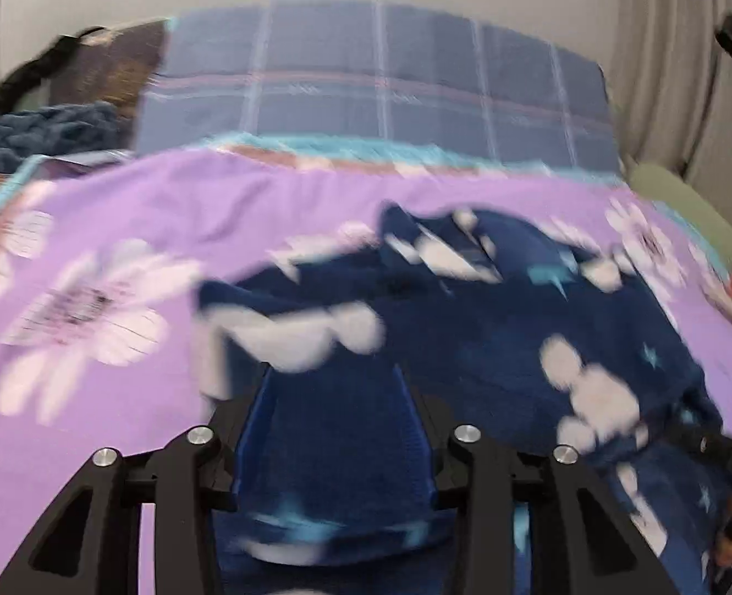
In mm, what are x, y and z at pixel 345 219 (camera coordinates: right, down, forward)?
(-31, -121, 513)

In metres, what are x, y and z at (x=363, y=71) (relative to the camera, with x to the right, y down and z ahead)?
(0.006, -0.556, 0.702)

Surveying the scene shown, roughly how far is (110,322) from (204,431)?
0.877 ft

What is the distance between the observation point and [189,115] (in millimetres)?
600

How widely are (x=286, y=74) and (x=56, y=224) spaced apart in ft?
1.99

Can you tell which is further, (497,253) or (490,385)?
(497,253)

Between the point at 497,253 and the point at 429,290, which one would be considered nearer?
the point at 429,290

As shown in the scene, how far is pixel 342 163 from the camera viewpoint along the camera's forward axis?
2.073 ft

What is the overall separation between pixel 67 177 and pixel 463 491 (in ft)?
2.04

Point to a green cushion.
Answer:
(681, 203)

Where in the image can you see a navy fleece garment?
(477, 323)

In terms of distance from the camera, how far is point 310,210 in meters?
0.52

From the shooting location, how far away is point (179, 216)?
404mm

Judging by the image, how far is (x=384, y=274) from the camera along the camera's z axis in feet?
0.86

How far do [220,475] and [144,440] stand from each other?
16.6cm

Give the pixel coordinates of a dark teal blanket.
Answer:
[37, 137]

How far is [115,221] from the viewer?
357 mm

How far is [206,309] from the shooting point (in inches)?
7.77

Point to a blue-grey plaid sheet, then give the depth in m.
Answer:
[378, 82], 0.713 m

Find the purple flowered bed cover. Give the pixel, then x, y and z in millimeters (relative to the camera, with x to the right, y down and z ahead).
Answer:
(131, 213), at (-320, -114, 372)

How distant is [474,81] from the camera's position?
77.7 centimetres

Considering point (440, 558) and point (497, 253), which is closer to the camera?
point (440, 558)
